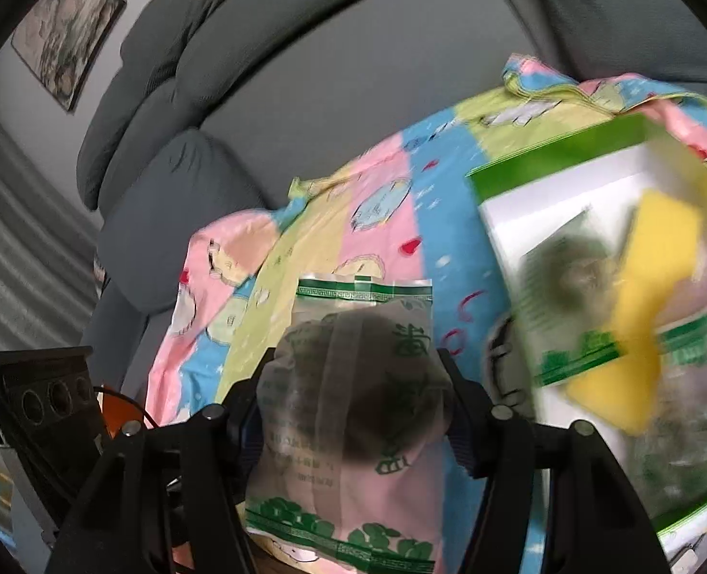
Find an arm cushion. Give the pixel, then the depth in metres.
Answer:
(175,180), 0.520 metres

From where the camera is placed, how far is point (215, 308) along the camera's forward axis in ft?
1.81

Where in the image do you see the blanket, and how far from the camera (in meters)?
(382, 214), 0.408 meters

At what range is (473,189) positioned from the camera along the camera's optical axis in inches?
8.87

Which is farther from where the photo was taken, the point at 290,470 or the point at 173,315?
the point at 173,315

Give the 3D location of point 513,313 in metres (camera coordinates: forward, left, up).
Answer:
(0.206, -0.124, -0.021)

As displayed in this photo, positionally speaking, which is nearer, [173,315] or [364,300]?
[364,300]

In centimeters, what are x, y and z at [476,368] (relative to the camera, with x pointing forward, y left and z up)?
(20.4, -9.2, -6.2)

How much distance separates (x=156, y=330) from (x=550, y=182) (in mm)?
1021

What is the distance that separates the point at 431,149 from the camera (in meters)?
0.44

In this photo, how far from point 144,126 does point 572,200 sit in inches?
36.15

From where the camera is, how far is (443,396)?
0.279 ft

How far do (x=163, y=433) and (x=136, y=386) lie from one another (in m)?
0.88

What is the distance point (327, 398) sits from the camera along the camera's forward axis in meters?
0.08

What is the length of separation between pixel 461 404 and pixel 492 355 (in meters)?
0.14

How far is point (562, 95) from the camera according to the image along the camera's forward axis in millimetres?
294

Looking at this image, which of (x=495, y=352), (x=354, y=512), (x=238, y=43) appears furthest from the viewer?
(x=238, y=43)

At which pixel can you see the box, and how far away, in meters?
(549, 157), 0.190 meters

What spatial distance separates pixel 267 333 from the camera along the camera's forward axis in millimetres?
411

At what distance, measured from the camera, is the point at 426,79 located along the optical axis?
46.0 centimetres
